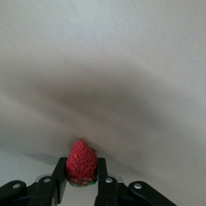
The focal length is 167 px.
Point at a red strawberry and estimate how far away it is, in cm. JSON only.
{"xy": [81, 162], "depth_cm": 14.0}
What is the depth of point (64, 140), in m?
0.155
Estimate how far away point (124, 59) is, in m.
0.131
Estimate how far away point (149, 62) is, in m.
0.131
